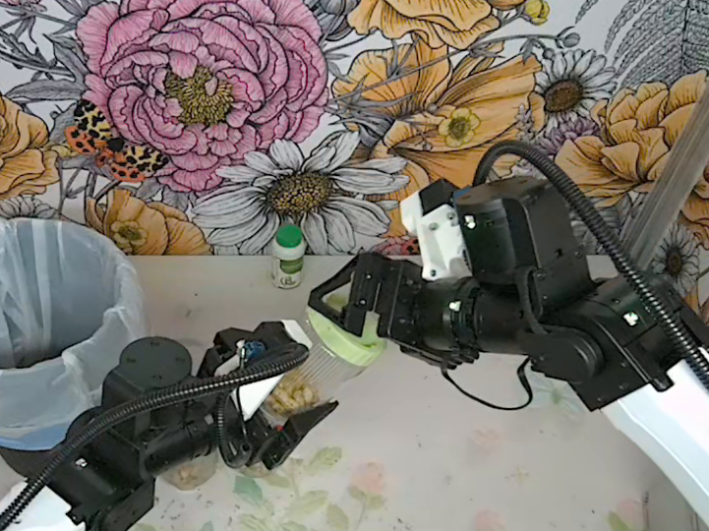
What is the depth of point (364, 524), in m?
0.948
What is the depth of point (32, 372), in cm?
76.4
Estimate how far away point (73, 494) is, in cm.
55.8
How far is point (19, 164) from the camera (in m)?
1.131
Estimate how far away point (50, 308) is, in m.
0.985
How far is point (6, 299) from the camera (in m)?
0.948
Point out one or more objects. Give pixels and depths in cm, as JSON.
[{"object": "black trash bin with liner", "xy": [3, 308], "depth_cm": 93.3}]
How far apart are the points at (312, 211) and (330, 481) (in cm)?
44.9
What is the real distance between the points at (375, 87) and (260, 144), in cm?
18.2
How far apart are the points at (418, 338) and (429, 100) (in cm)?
57.6
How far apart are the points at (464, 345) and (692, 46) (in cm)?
72.2
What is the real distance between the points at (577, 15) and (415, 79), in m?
0.213
